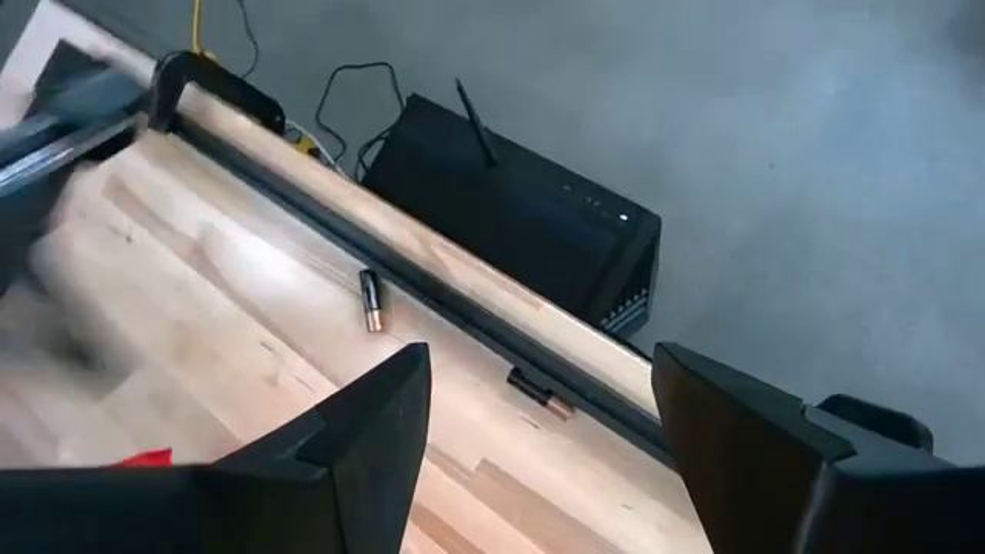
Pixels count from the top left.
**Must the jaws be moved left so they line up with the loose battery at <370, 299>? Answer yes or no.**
yes

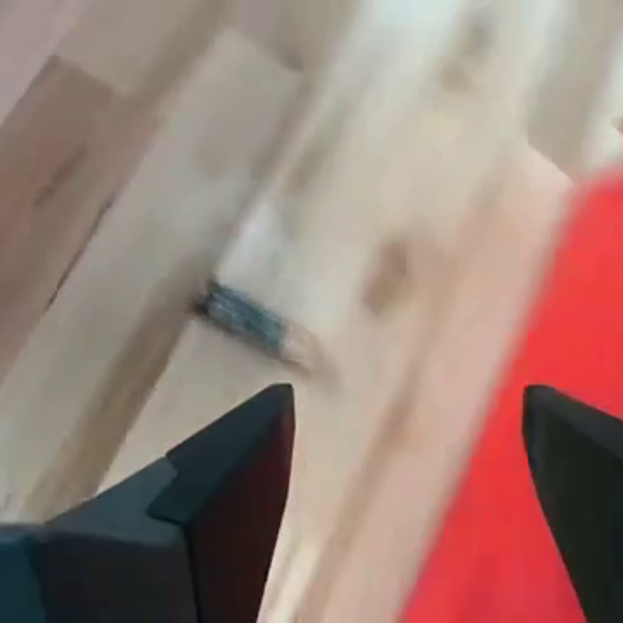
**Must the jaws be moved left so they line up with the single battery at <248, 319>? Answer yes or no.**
yes

